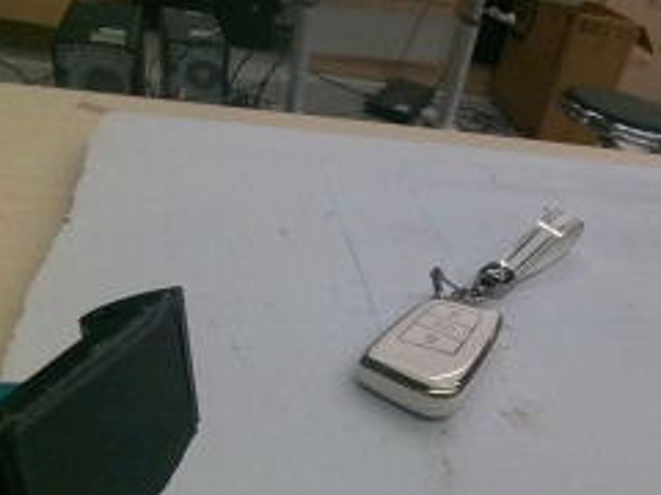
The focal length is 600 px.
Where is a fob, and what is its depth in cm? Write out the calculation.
Pixel: (425, 358)
Edge pixels: (389, 329), (478, 373)
Size in pixels = √((478 − 389)² + (373 − 329)²) = 99 px
Physical size ≈ 3.9 cm
Depth = focal length × physical size ÷ size in pixels = 600 × 3.9 ÷ 99 = 23.6 cm
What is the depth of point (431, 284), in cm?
29.8
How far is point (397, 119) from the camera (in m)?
2.277
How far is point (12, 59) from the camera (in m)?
2.078
